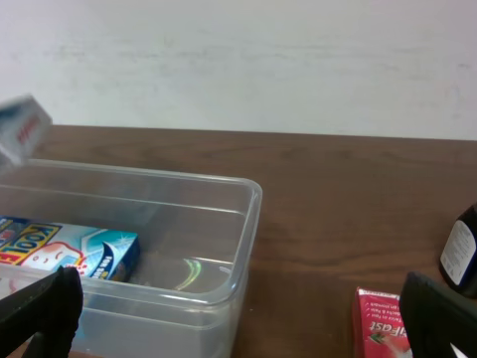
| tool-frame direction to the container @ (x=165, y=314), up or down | down |
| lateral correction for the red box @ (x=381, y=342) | right |
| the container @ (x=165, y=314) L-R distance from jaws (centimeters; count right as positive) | -4.5 |
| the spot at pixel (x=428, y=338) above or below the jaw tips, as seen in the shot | below |
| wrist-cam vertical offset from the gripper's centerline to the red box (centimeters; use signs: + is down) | +12.4 |
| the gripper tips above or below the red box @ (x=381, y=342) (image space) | above |
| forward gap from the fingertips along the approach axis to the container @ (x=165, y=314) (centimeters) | 6.8 |
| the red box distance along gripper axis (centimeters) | 8.3 |
